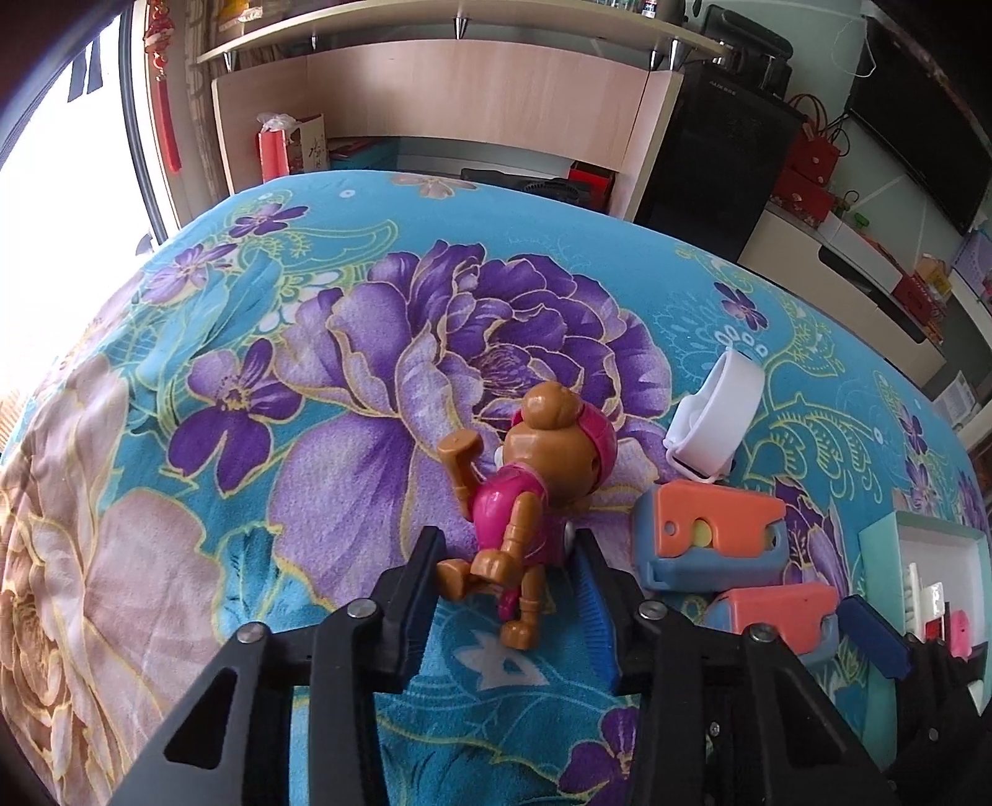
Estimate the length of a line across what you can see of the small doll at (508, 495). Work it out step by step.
Physical size ≈ 6.9 cm
Opposite edges: (465, 596), (557, 383)
Size in the image = √((557 − 465)² + (596 − 383)²) = 232 px
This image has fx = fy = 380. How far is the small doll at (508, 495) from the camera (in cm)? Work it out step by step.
Depth = focal length × physical size ÷ size in the image = 380 × 6.9 ÷ 232 = 11.3 cm
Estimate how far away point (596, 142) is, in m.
0.940
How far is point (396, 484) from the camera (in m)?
0.132
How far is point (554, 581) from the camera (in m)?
0.122
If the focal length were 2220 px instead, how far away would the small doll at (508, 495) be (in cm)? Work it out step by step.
Depth = focal length × physical size ÷ size in the image = 2220 × 6.9 ÷ 232 = 66.0 cm
